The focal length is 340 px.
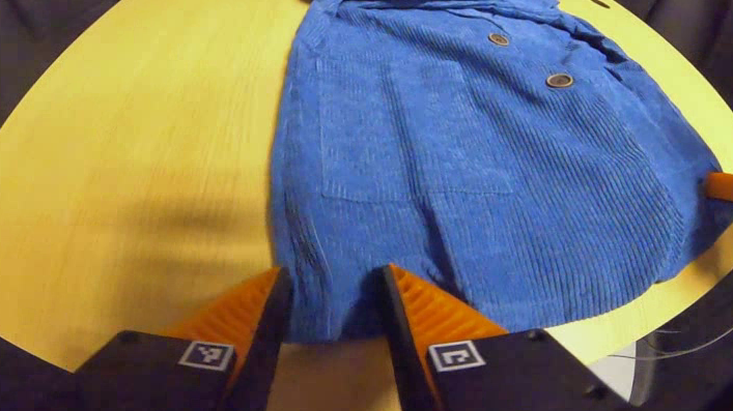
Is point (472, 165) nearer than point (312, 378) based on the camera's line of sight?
No

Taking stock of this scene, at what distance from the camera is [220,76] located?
236mm

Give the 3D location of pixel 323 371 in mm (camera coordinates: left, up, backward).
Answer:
(17, -89, -137)

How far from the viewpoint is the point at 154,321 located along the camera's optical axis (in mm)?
139

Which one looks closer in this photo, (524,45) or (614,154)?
(614,154)

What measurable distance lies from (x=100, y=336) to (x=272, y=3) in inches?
15.94

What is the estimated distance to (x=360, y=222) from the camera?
0.570ft

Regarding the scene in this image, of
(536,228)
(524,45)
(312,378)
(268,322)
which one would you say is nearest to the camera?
(268,322)

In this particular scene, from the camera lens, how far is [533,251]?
0.532 ft

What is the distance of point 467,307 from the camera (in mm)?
113

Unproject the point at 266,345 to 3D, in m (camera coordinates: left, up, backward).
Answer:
(0.030, -0.053, -0.095)

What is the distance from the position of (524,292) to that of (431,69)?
7.80 inches

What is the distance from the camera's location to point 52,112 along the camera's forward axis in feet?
0.672

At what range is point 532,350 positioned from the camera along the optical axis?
7.6 centimetres

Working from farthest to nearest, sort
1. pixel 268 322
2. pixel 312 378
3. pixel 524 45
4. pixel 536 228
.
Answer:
1. pixel 524 45
2. pixel 536 228
3. pixel 312 378
4. pixel 268 322

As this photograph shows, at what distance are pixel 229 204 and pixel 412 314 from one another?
4.89 inches

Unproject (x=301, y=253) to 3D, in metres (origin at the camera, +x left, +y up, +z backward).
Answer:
(0.032, -0.027, -0.160)

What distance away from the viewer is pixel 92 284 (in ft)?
0.466

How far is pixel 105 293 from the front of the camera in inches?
5.55

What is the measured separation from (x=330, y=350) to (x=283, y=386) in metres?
0.031

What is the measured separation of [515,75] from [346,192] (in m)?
0.174

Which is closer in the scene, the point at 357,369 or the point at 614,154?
the point at 357,369

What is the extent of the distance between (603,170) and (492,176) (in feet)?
0.272
